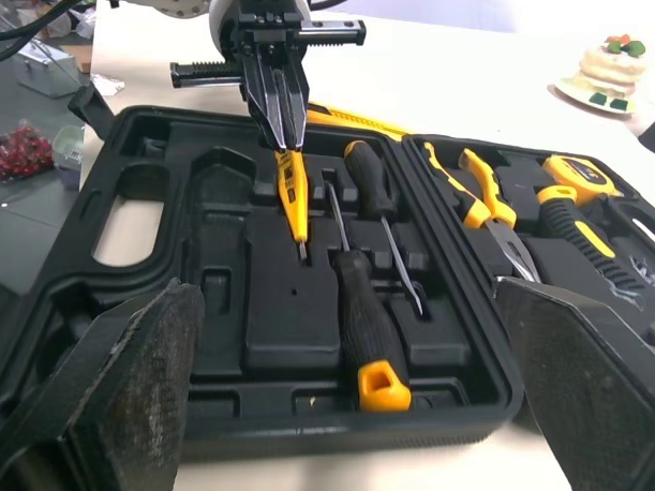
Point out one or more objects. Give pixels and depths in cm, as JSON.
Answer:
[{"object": "slim yellow-handled screwdriver", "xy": [293, 193], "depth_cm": 25.1}, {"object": "open black plastic tool case", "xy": [238, 301], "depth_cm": 19.9}]

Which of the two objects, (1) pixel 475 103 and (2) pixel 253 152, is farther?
(1) pixel 475 103

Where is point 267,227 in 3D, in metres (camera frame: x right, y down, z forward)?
(-0.033, -0.010, 0.232)

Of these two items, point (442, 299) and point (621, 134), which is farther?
point (621, 134)

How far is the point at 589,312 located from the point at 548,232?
0.243 m

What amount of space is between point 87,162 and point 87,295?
12.4 cm

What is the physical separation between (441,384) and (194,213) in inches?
6.09

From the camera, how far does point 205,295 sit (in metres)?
0.201

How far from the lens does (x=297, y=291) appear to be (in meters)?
0.201

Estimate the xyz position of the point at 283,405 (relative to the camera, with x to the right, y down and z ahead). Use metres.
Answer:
(-0.017, 0.063, 0.166)

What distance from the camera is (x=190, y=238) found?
0.705 feet

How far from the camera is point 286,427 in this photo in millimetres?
154

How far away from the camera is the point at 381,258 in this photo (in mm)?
233

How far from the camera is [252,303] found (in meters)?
0.189

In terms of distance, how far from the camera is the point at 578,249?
0.268 metres

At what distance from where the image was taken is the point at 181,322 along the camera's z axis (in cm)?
8.6

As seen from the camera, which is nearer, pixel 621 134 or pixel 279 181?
pixel 279 181

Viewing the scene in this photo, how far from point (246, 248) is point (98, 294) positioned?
0.075 metres
